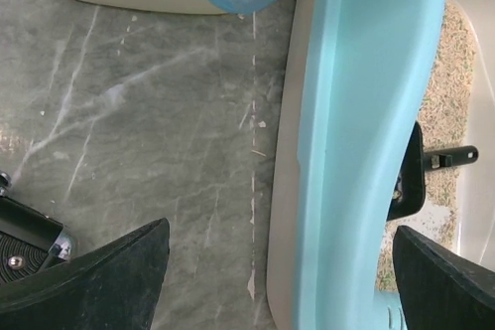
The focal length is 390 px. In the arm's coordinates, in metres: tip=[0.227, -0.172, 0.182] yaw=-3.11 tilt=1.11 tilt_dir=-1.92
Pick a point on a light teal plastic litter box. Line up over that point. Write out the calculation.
Light teal plastic litter box: at (367, 24)
Where the gripper would land: (151, 225)
Error right in the picture ≈ 0.097 m
Error up in the picture ≈ 0.135 m
Picture right, in the arm's axes = (cos(yaw), sin(yaw)) = (cos(-3.11), sin(-3.11)) = (-1.000, -0.032)
Picture up, in the arm's axes = (-sin(yaw), cos(yaw)) = (0.032, -1.000)
Move = error right · picture right + error up · picture up = 0.097 · (-1.000, -0.032) + 0.135 · (0.032, -1.000) = (-0.093, -0.138) m
Goal = tip + move = (0.227, -0.172) + (-0.093, -0.138) = (0.134, -0.310) m
Length of the move = √((-0.093)² + (-0.138)²) = 0.166 m
Lined up already (within 0.02 m)? 0.166 ≥ 0.02, so no
